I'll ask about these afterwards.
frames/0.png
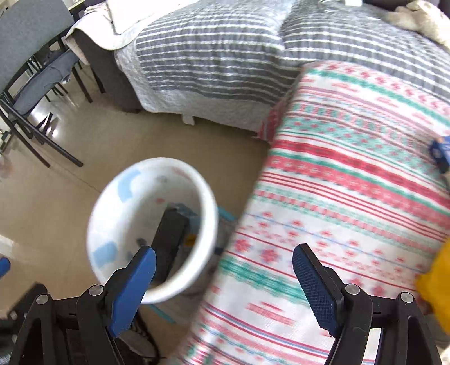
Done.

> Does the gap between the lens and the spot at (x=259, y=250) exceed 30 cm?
nope
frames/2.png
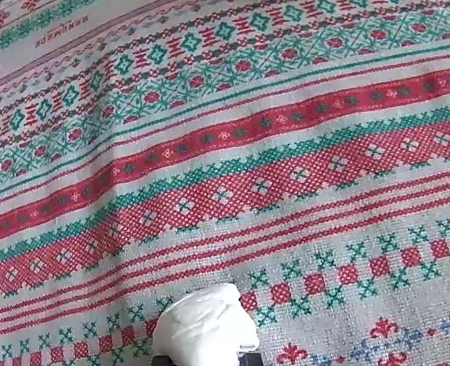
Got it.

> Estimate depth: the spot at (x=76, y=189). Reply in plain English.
Estimated at 18 cm.
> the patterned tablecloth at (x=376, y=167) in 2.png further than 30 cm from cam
nope
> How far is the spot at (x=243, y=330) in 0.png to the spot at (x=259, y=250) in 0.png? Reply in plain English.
Looks like 7 cm.
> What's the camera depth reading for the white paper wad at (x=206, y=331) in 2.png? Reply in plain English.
11 cm.
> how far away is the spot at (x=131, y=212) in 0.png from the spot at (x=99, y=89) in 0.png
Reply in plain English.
About 131 cm apart.
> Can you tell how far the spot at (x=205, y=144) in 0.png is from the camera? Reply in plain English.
66 cm, roughly.
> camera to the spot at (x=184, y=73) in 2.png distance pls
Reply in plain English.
Roughly 20 cm from the viewpoint.
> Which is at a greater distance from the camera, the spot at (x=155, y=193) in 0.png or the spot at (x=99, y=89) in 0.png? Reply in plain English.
the spot at (x=99, y=89) in 0.png
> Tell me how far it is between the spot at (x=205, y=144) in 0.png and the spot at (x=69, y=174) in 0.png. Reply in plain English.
68 cm
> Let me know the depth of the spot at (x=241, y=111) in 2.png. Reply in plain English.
It's about 17 cm away.
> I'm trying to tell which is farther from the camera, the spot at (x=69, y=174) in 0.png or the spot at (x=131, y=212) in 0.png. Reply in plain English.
The spot at (x=69, y=174) in 0.png is the farther one.
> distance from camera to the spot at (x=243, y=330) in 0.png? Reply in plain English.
The spot at (x=243, y=330) in 0.png sits about 14 cm away.
